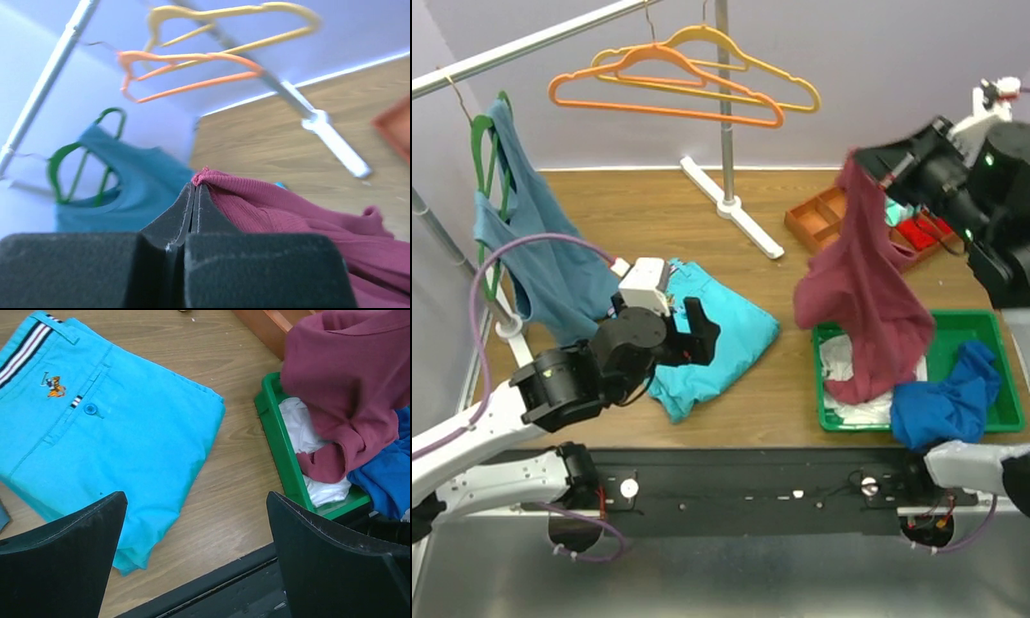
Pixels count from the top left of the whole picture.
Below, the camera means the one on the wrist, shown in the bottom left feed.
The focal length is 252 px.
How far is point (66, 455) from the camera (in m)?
0.305
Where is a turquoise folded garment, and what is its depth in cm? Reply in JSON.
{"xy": [103, 432], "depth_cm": 33.1}
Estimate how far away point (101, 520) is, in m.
0.116
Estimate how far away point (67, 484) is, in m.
0.295
